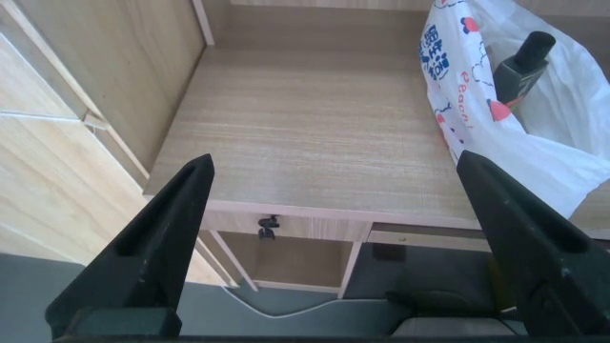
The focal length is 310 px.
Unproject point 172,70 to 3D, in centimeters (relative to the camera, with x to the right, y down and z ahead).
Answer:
(-18.9, -15.6, 45.5)

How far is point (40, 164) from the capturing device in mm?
404

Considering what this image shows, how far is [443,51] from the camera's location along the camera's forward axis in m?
0.397

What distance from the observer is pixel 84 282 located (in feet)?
0.240

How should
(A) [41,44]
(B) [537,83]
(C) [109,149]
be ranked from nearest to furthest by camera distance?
(A) [41,44]
(C) [109,149]
(B) [537,83]

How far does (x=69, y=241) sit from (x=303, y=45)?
0.665 m

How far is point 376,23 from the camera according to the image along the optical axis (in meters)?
0.570

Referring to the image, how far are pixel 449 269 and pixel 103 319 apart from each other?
1047 millimetres

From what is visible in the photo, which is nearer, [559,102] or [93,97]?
[93,97]

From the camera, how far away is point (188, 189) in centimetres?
10.7

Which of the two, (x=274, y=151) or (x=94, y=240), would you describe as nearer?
(x=274, y=151)

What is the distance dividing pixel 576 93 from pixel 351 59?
300 millimetres

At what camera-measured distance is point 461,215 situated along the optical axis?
1.183ft

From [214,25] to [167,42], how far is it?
0.125 metres

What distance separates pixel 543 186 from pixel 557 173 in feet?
0.063

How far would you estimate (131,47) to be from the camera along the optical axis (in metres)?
0.365

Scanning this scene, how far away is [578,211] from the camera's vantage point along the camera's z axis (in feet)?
1.227

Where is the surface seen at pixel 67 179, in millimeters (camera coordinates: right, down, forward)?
(-324, 2, 431)

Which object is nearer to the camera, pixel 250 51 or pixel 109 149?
pixel 109 149

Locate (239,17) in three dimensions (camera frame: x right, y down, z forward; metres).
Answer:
(-0.117, -0.299, 0.583)

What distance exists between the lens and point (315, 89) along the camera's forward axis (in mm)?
477

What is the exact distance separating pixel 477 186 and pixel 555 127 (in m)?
0.368

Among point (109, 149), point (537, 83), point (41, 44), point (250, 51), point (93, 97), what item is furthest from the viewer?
point (250, 51)
